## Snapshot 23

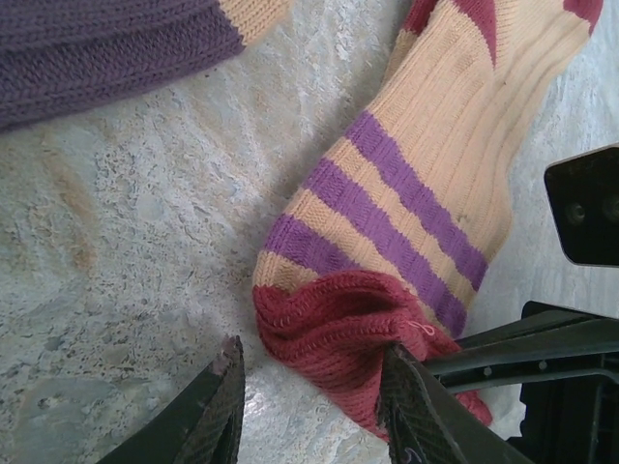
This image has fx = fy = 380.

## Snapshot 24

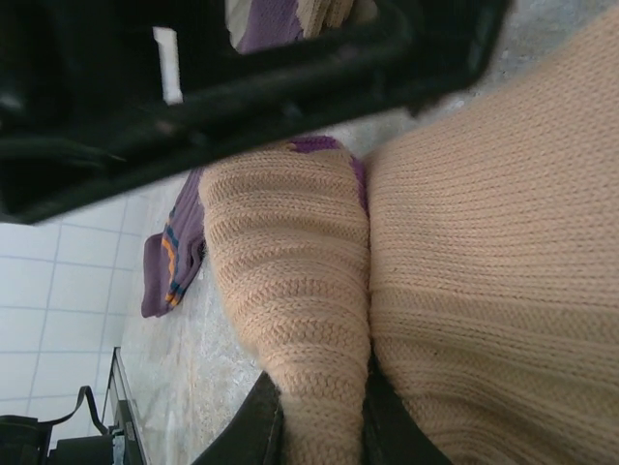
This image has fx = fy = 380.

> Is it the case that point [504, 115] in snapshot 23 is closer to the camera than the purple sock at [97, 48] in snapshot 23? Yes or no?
No.
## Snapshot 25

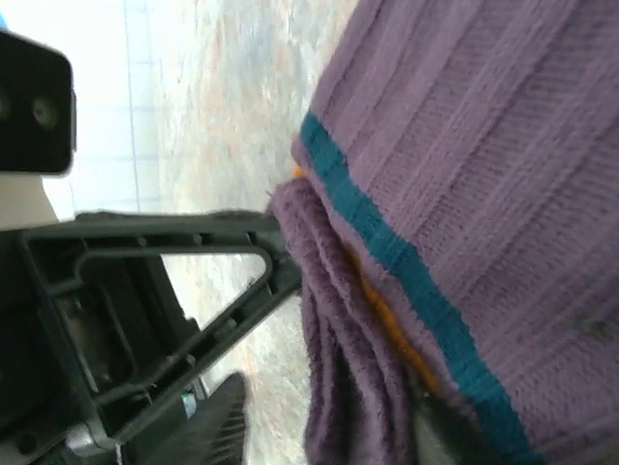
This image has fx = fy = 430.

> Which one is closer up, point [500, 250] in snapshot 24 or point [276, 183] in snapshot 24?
Point [500, 250] in snapshot 24.
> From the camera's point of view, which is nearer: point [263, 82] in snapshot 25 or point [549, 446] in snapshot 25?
Point [549, 446] in snapshot 25.
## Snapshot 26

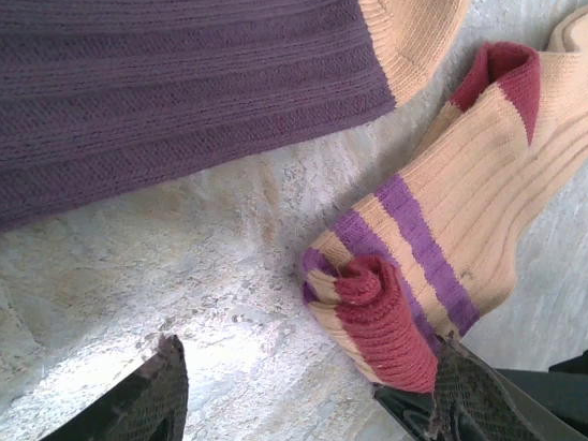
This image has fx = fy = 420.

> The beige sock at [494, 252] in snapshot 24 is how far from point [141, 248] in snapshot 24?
0.653m.
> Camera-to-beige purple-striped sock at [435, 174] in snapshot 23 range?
0.140m.
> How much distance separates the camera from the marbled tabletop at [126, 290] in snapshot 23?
0.084m.
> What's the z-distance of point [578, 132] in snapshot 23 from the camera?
0.262m.
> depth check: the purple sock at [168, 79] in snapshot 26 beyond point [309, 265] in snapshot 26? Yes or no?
No.
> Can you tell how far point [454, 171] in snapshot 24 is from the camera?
0.083m.
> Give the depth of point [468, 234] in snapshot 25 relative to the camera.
0.073m.
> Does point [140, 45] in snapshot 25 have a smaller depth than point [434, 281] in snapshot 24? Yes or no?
No.
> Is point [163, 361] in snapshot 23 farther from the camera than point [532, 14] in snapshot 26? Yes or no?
No.
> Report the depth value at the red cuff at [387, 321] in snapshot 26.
0.131m.
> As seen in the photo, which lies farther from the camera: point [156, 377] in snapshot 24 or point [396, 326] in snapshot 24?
Point [156, 377] in snapshot 24.
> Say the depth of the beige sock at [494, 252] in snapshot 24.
0.073m.
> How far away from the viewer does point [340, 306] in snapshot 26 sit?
0.134m.
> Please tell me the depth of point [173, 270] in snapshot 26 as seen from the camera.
0.121m.
